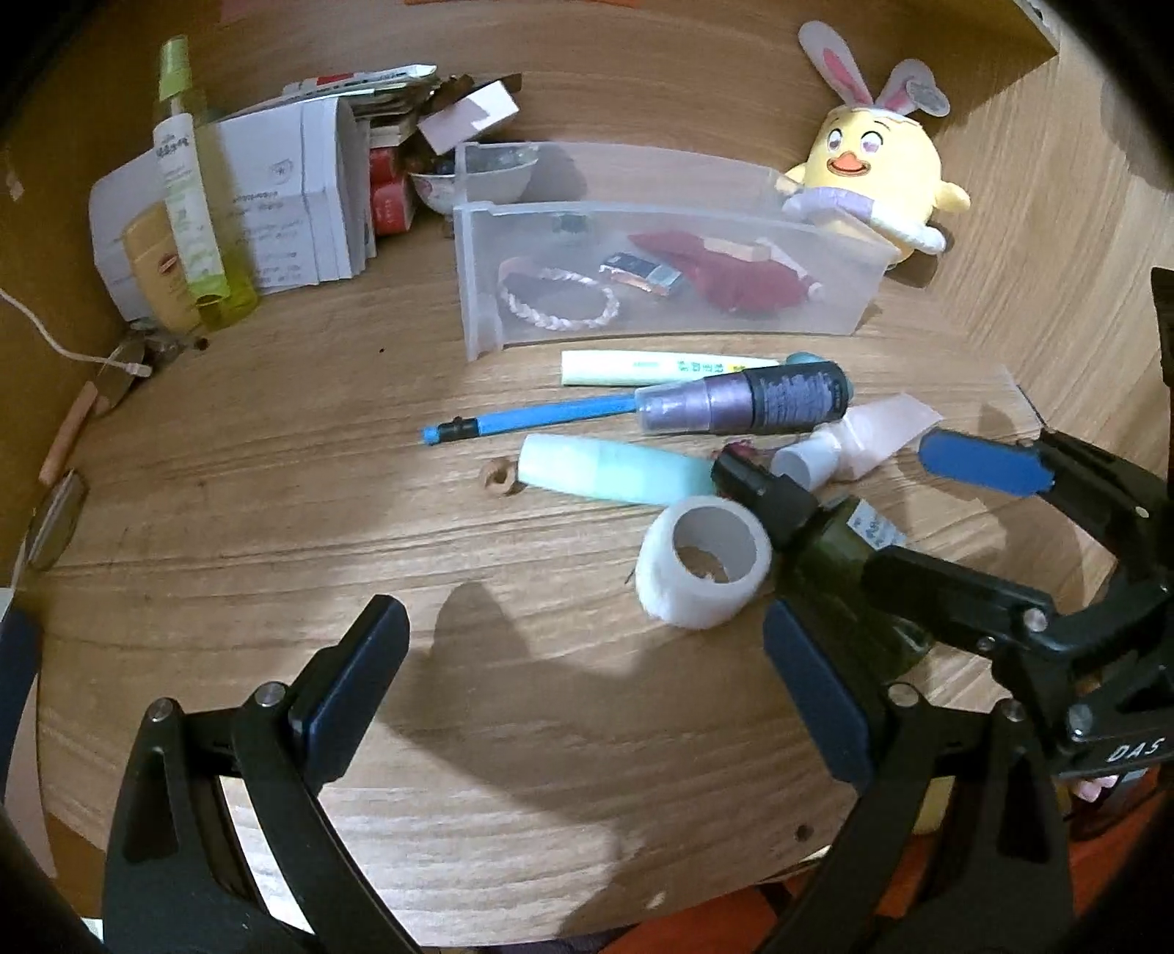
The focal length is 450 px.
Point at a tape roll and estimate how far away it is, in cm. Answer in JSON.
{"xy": [719, 528], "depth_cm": 13.8}
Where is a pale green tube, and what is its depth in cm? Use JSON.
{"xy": [617, 472], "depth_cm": 15.7}
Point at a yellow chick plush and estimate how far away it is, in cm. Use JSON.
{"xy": [874, 166], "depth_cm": 27.5}
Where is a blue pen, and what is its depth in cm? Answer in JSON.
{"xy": [609, 405], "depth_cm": 18.9}
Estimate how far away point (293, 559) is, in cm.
13.6
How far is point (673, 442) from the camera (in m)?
0.19
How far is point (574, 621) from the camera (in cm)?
13.5
